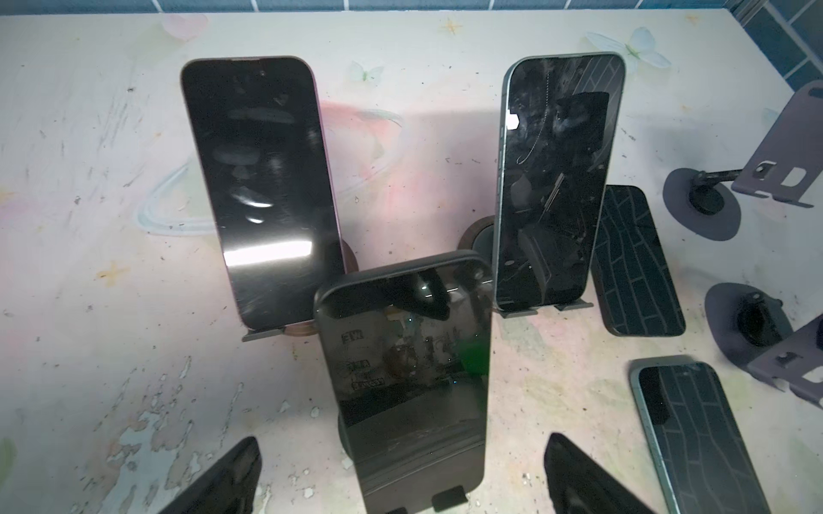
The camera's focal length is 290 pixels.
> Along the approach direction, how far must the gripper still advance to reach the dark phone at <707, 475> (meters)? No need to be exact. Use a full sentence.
The forward offset of the dark phone at <707, 475> from the gripper's fingertips along the approach axis is 0.07m.
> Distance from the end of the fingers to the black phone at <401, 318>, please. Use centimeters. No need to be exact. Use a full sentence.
Distance from the claw tips to the black phone at <401, 318> is estimated at 4cm.
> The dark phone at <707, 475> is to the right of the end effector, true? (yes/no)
Yes.
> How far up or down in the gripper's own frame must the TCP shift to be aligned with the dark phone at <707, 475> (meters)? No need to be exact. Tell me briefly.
Move the gripper 0.13m down.
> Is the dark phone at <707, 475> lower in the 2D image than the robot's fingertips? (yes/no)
Yes.
